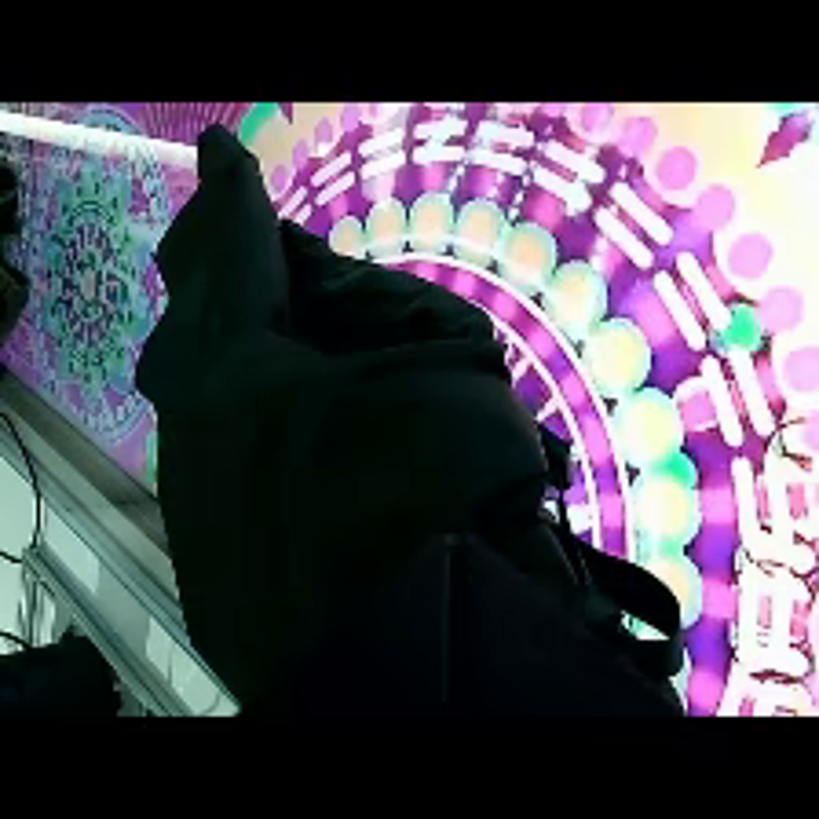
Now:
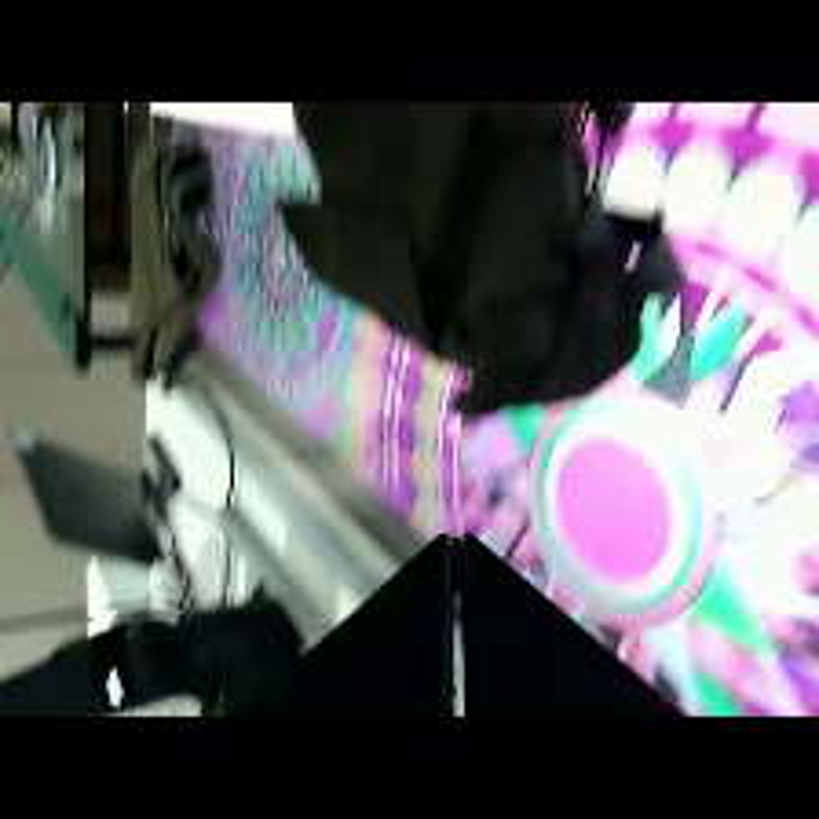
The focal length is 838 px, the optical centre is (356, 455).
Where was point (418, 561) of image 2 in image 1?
on the gripper
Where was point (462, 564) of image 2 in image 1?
on the gripper
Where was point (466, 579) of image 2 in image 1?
on the gripper
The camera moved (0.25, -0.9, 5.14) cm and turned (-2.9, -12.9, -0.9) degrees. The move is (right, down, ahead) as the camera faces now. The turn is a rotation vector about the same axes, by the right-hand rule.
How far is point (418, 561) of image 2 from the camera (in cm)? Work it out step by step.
In image 1: it moves with the camera, so can't triangulate
Depth by eye ~ 14.8 cm
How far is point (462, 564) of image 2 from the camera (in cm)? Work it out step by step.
In image 1: it moves with the camera, so can't triangulate
Depth by eye ~ 14.6 cm
